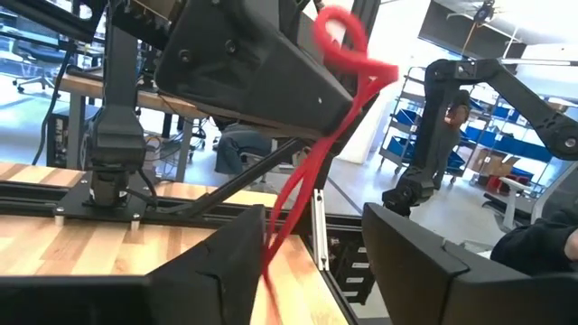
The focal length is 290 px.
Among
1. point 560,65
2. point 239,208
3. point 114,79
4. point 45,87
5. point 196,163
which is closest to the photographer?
point 114,79

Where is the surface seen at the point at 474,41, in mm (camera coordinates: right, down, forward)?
(2925, -1979, 4606)

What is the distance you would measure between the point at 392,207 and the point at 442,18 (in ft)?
16.09

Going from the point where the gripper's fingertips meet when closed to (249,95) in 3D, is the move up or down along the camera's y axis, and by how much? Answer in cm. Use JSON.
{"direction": "up", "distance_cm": 4.4}

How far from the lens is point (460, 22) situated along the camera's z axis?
4.49 meters

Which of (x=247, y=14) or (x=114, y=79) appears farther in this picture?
(x=114, y=79)

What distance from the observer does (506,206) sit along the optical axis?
2356 mm

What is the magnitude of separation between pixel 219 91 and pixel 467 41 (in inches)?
221.40

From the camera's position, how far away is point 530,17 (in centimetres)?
416.9

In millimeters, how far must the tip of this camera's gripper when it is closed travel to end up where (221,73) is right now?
67

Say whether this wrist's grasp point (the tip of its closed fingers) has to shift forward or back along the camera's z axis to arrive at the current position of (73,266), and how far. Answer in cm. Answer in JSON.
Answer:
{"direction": "forward", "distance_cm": 27.3}

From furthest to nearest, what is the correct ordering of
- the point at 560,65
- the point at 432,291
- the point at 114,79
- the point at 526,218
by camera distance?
the point at 560,65, the point at 526,218, the point at 114,79, the point at 432,291

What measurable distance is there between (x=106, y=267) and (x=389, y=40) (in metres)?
4.25

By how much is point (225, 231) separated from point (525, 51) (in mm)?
6346

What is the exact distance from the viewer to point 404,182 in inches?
25.96

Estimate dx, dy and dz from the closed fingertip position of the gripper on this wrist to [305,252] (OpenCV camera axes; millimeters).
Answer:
(18, 147, 449)

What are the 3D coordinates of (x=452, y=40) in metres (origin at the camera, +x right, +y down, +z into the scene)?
(2.535, -1.969, 4.556)

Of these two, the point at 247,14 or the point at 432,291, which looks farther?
the point at 247,14

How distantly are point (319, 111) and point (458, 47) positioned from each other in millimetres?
5551

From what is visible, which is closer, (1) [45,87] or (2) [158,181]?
(2) [158,181]

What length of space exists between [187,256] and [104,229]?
0.50 meters

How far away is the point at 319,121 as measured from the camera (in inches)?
3.76

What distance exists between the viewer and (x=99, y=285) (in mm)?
34

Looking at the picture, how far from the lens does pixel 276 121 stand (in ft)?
0.33

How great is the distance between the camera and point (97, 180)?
46.5 centimetres

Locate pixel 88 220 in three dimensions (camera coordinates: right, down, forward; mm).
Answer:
(-332, 91, 476)

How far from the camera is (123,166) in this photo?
472 mm
